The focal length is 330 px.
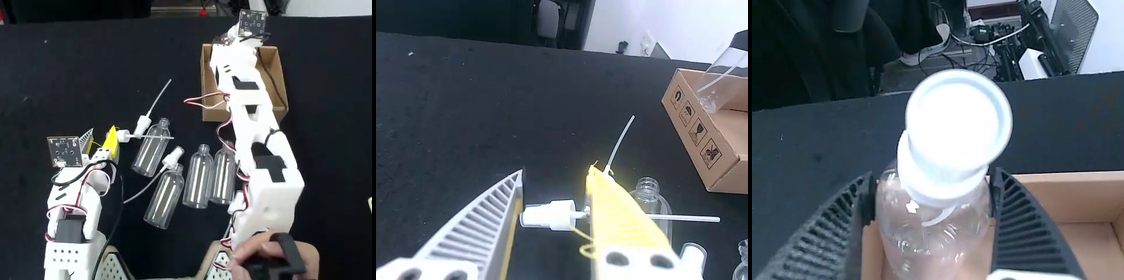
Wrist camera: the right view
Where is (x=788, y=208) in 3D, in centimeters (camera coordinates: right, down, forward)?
(-11.5, 5.2, 24.8)

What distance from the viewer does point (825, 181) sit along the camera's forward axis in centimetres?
26.1

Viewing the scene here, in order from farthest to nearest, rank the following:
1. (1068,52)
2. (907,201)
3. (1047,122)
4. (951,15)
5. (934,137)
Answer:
(951,15) → (1068,52) → (1047,122) → (907,201) → (934,137)

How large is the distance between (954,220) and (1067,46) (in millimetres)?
1167

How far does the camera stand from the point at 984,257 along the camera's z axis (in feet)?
0.705

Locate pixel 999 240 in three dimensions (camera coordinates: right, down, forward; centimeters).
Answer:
(1.9, 3.0, 10.0)

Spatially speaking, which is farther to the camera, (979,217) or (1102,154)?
(1102,154)

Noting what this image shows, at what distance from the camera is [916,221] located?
0.117 meters

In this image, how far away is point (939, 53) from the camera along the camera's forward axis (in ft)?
4.812

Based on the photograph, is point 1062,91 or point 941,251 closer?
point 941,251

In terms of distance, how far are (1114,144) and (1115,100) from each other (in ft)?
0.165

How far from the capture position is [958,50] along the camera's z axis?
1.476 metres

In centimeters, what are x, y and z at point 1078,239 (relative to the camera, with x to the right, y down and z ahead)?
(9.0, 6.4, 21.8)

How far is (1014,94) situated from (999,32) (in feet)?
4.164

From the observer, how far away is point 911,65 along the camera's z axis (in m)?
1.439

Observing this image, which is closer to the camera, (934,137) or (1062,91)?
(934,137)

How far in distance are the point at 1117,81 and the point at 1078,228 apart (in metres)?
0.156

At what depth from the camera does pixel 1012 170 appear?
0.255 metres

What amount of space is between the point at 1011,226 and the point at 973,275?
120mm

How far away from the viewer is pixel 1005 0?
1.613 m

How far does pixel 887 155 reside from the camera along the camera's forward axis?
0.273 meters

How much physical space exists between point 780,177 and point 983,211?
0.681 ft

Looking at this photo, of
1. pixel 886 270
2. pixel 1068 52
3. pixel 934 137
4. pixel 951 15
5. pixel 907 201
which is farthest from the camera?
pixel 951 15
